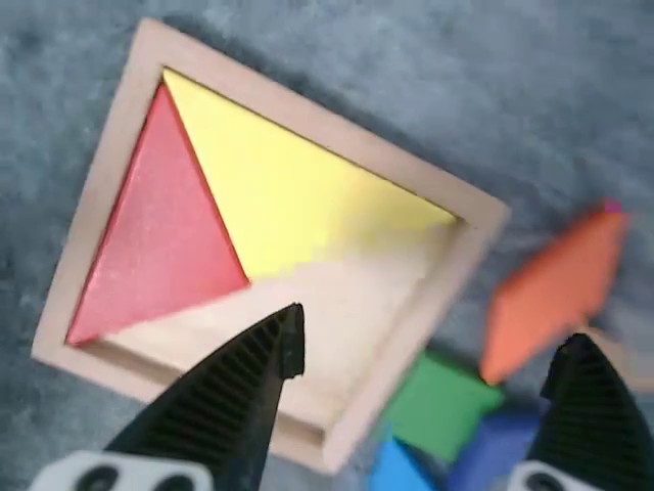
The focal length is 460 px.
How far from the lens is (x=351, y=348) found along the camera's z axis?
0.553 feet

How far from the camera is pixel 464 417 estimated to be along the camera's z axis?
0.567 ft

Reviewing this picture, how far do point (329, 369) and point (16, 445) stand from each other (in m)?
0.134

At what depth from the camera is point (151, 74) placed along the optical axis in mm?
136

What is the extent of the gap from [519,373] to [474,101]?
4.04 inches

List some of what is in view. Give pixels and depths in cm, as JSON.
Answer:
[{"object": "yellow triangle", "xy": [297, 205], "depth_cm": 14.6}, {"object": "red triangle", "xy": [154, 247], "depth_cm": 15.2}, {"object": "orange parallelogram", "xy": [552, 287], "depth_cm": 15.4}]

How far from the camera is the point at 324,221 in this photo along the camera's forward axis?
0.485 feet

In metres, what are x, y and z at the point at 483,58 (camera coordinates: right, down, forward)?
(0.044, -0.056, 0.139)

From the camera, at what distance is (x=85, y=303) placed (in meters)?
0.160

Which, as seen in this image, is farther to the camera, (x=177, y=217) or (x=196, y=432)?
(x=177, y=217)

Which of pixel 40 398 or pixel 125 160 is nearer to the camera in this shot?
pixel 125 160

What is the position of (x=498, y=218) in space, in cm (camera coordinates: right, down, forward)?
(5.2, -0.9, 14.8)

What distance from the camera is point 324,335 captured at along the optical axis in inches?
6.57

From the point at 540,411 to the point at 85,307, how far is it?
6.80 inches

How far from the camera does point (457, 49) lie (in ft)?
0.454

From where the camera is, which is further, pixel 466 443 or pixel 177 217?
pixel 466 443

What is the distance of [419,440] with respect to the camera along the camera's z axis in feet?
0.578

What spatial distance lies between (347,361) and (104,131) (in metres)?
0.112
